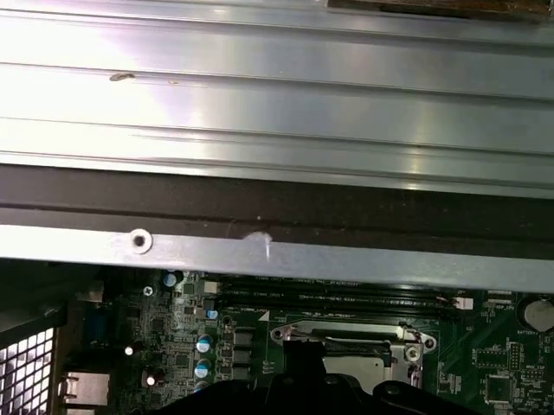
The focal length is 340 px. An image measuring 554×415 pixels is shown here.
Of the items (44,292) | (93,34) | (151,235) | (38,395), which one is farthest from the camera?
(93,34)

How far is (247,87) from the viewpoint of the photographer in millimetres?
247

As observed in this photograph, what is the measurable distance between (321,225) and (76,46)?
26.4 centimetres

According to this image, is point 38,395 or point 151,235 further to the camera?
point 38,395

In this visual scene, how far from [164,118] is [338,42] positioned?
0.451 feet

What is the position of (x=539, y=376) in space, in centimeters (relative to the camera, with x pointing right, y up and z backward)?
(16.4, -10.3, -21.2)

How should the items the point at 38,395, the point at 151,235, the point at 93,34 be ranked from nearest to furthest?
the point at 151,235 < the point at 38,395 < the point at 93,34

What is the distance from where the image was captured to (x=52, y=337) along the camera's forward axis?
174 mm

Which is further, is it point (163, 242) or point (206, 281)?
point (206, 281)

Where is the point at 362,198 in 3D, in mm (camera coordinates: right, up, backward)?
(16, 3, -66)

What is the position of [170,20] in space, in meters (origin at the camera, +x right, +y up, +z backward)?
(-0.078, 0.139, -0.246)

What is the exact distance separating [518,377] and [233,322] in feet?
0.597

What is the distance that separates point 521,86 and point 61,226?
0.297 metres

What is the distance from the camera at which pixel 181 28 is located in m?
0.246

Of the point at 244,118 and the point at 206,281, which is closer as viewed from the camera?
the point at 206,281

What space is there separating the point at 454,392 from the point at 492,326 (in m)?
0.048

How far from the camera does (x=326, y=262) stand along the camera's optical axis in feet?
0.219

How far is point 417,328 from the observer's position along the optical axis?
0.697ft

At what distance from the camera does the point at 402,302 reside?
0.211 metres

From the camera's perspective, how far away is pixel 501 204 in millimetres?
67

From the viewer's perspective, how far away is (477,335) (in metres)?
0.213

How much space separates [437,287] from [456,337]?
17.8cm

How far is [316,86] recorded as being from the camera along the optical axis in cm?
24.7
